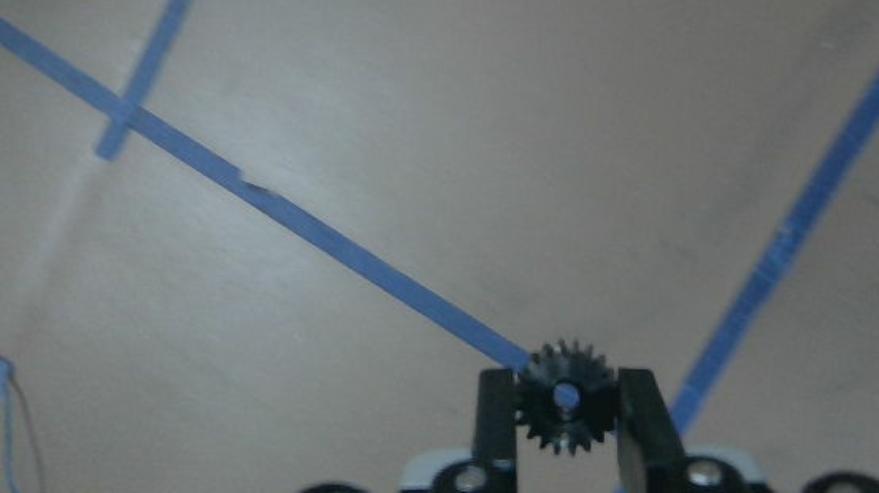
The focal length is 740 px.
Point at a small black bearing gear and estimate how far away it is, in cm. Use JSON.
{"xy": [565, 387], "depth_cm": 15.0}
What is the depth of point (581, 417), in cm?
14.2
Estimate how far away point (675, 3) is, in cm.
26.7
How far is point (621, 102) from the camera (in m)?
0.272
